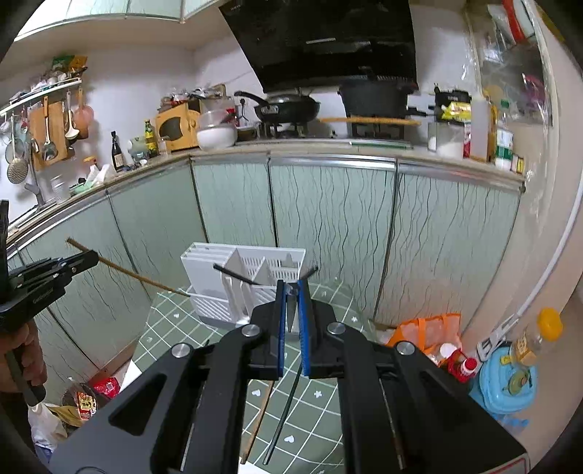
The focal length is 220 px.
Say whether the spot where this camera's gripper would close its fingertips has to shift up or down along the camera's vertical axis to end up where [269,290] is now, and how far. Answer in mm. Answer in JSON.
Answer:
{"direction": "down", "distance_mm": 58}

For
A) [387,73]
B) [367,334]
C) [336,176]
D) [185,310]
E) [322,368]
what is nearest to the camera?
[322,368]

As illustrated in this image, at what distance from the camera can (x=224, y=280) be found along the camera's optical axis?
15.03 inches

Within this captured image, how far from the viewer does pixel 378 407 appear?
0.043 metres

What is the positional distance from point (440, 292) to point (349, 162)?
22.38 inches

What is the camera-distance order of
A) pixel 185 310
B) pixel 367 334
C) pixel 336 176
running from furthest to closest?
pixel 336 176 > pixel 185 310 > pixel 367 334

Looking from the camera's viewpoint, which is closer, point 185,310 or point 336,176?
point 185,310

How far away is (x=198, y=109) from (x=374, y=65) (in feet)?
3.179

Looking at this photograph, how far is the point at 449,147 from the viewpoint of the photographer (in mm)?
511

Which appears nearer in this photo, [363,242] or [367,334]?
[367,334]

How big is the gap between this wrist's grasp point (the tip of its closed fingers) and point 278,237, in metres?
0.799

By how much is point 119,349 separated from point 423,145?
161.6cm

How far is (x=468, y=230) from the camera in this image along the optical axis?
53.3 centimetres

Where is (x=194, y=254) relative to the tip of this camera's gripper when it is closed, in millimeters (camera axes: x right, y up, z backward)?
(-189, -5, -286)

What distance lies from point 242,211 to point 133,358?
2.370 ft

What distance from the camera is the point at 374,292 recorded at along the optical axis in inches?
31.85

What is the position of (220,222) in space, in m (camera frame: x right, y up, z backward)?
(-0.333, 0.052, -1.058)

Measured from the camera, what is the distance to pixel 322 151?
0.681 metres

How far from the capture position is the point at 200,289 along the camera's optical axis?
0.434m

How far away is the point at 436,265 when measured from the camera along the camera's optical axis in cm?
63.2

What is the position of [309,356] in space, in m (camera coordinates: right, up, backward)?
(0.007, -0.044, -0.070)

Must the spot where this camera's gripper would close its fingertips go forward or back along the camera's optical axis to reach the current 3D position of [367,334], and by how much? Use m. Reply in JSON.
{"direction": "forward", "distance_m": 0.306}

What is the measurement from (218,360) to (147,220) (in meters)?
0.975

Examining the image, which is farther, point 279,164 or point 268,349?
point 279,164

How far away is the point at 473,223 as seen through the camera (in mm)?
515

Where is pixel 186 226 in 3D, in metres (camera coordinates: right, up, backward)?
(-0.516, 0.035, -1.042)

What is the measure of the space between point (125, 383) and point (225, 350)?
50.7 cm
